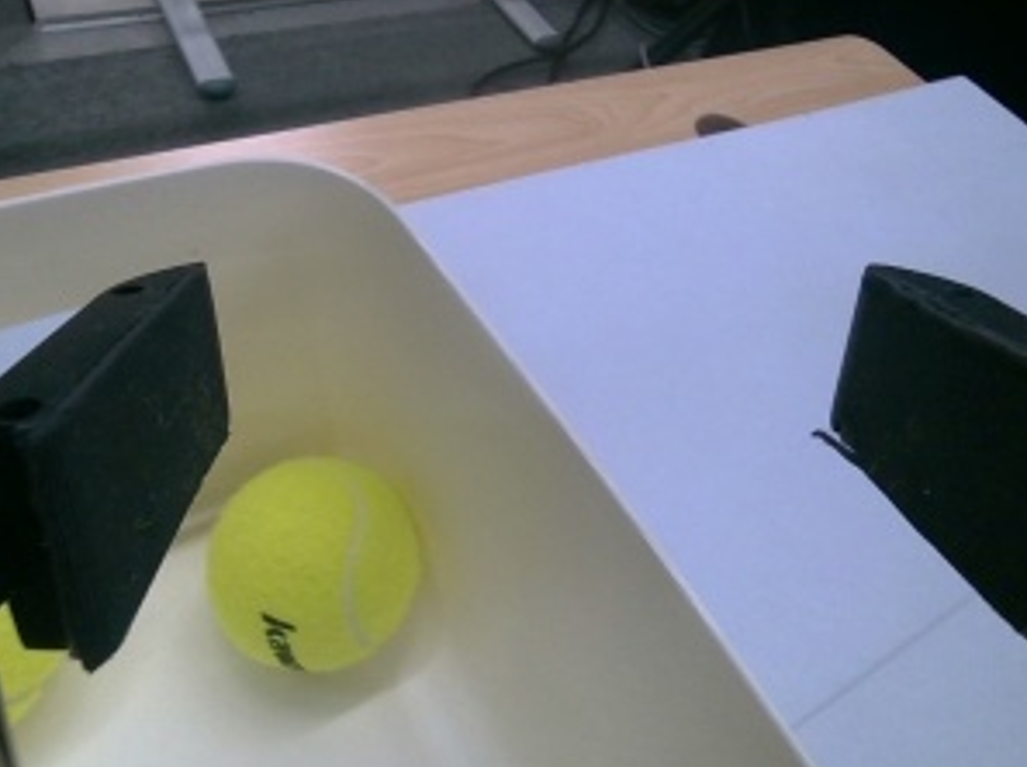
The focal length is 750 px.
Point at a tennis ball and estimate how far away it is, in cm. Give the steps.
Pixel: (316, 564)
Edge pixels: (205, 564), (423, 564)
Size in the image = 423 − 205 = 218 px
Real size ≈ 6.8 cm
Distance from the camera = focal length × real size / size in the image = 750 × 6.8 / 218 = 23.4 cm
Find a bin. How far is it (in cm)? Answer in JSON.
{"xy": [582, 613], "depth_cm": 17.8}
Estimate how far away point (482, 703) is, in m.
0.250
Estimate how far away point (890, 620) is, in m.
0.312
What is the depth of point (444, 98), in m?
1.623
